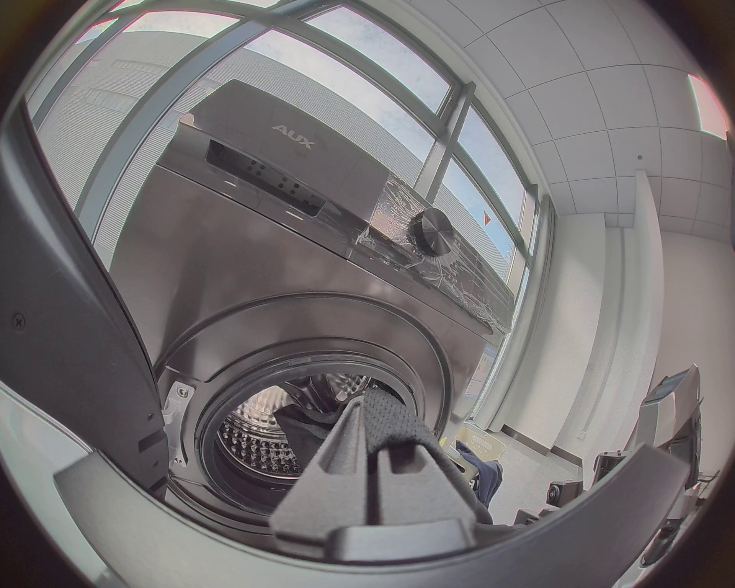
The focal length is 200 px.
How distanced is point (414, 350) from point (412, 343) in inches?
0.51

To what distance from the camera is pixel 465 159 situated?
1275 millimetres

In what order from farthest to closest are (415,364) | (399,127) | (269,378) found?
(399,127) > (415,364) > (269,378)

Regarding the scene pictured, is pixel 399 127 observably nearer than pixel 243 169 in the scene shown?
No

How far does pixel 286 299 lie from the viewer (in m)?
0.178

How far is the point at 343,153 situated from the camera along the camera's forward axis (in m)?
0.176

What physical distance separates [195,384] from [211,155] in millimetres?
215

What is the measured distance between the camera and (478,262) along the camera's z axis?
0.950ft

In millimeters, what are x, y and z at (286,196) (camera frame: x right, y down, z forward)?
(-71, -86, 158)

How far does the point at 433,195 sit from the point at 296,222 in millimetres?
1132

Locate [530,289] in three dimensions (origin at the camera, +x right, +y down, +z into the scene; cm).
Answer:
(179.7, -4.7, 182.3)

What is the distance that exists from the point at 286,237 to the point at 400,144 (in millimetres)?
1333

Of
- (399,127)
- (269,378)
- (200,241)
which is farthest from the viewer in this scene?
(399,127)

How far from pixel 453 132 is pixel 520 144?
122.0cm

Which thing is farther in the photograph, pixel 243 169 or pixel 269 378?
pixel 269 378

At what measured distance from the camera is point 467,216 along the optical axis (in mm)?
1415

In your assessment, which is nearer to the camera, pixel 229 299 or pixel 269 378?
pixel 229 299

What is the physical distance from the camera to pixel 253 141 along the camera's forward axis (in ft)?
0.430

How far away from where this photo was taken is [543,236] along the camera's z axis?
1848 mm

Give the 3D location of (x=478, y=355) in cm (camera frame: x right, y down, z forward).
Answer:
(20.1, 11.1, 32.2)

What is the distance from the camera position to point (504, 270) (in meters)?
1.841

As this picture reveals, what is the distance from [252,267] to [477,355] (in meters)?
0.364

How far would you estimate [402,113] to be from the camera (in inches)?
41.22
